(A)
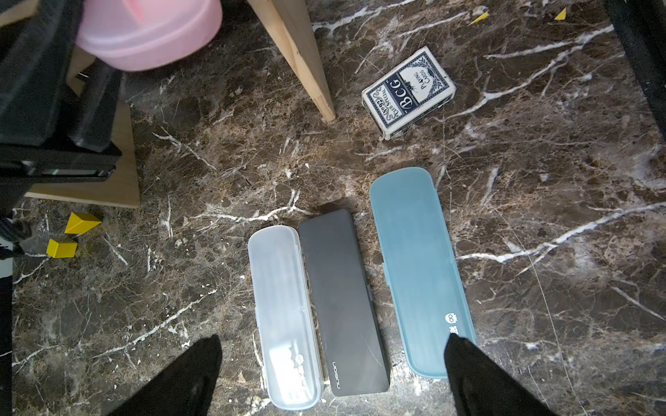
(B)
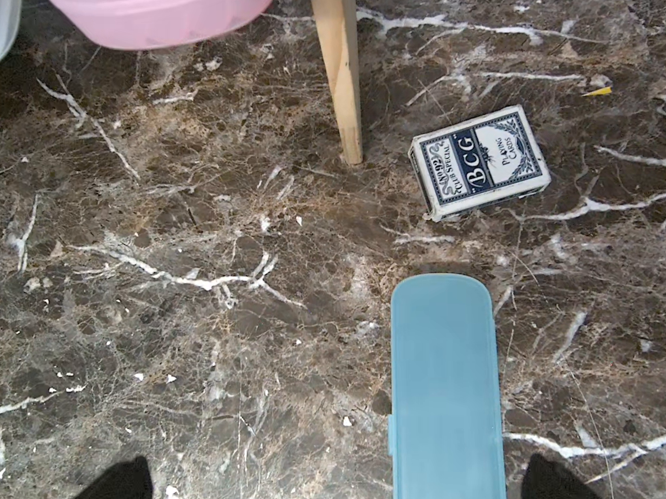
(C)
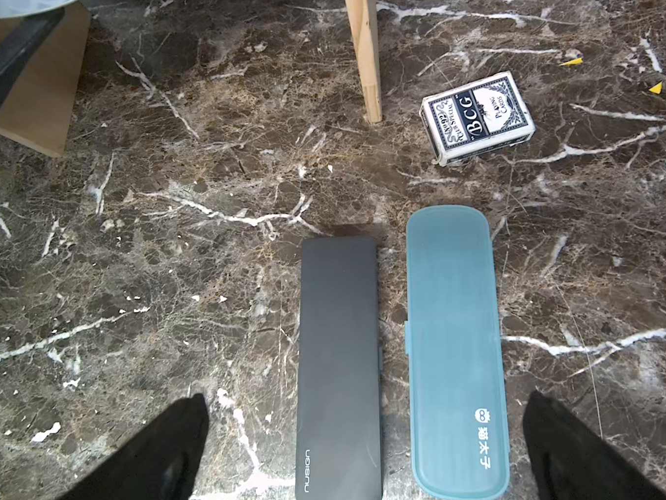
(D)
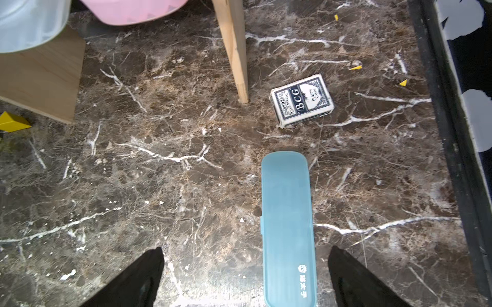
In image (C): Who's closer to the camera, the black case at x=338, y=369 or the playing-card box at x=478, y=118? the black case
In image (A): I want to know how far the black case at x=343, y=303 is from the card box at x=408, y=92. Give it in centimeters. 24.9 cm
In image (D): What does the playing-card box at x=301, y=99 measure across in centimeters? 9.3 cm
